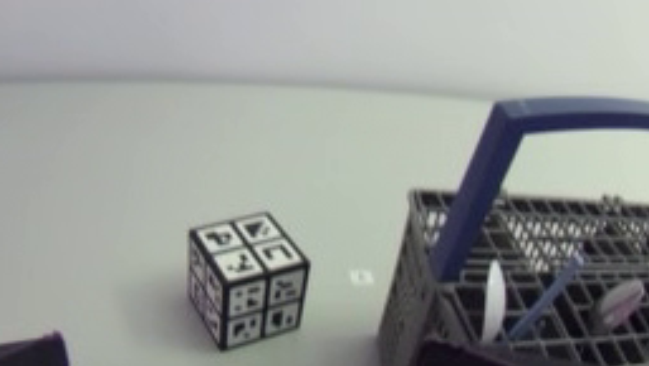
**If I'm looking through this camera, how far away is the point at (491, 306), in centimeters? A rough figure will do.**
About 24 centimeters.

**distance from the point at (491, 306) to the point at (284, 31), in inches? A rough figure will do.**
Looks like 22 inches.

